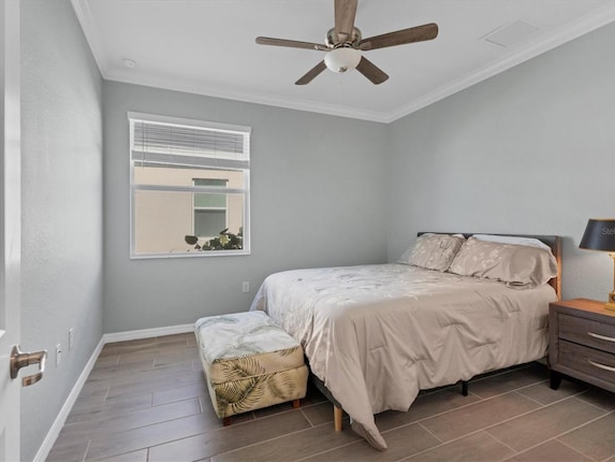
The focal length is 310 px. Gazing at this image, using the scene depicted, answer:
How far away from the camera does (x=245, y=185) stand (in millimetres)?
3824

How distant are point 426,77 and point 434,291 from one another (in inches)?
97.4

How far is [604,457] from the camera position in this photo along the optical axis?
5.51 ft

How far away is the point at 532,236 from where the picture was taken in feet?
9.35

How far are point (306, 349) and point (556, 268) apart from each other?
2124 millimetres

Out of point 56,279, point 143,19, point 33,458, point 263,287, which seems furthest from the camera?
point 263,287

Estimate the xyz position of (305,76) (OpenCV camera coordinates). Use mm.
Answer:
(-22, -1302, 2642)

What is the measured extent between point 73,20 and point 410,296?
117 inches

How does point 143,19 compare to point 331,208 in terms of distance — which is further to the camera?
point 331,208

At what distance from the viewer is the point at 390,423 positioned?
6.29 feet

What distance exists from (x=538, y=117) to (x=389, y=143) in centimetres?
202

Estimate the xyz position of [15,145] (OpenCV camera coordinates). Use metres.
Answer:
(-0.66, -0.19, 0.69)

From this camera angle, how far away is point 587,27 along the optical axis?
98.5 inches

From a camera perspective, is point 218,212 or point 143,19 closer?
point 143,19

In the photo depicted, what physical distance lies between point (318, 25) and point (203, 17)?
894 mm

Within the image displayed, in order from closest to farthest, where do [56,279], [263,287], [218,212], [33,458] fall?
[33,458] → [56,279] → [263,287] → [218,212]

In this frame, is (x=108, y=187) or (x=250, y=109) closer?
(x=108, y=187)

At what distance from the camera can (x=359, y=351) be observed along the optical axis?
181 centimetres

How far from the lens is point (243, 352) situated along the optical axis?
1.95 m

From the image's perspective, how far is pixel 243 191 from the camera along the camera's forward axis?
3.80 meters

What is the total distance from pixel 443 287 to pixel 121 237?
10.2 feet

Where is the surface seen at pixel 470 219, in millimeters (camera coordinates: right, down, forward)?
(1768, -122, 3459)

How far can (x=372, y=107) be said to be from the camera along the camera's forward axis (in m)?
4.31
